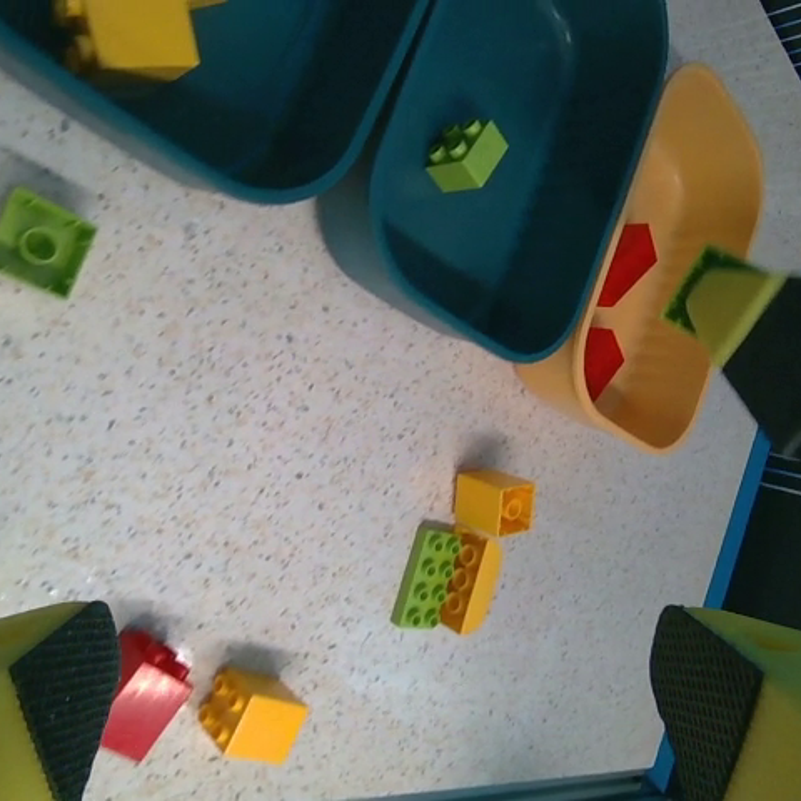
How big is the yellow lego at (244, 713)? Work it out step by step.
Physical span ~ 4.9 cm
Edges: (209, 696), (294, 738)
Span in the image = sqrt((294 - 209)**2 + (738 - 696)**2) = 95 px
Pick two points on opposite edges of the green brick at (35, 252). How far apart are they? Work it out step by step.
Physical span ~ 3.1 cm
Edges: (23, 280), (57, 205)
Span in the image = sqrt((57 - 23)**2 + (280 - 205)**2) = 82 px
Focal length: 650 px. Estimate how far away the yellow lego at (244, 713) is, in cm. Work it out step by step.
Distance = focal length * physical span / span in the image = 650 * 4.9 / 95 = 33.5 cm
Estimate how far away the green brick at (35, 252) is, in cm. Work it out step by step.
Distance = focal length * physical span / span in the image = 650 * 3.1 / 82 = 24.6 cm
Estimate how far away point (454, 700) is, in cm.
45.9
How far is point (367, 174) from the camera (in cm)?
27.5
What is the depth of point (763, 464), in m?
0.738
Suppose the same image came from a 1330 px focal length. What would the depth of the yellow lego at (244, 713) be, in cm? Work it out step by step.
Distance = focal length * physical span / span in the image = 1330 * 4.9 / 95 = 68.6 cm
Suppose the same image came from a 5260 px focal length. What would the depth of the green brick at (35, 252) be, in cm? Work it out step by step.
Distance = focal length * physical span / span in the image = 5260 * 3.1 / 82 = 198.9 cm
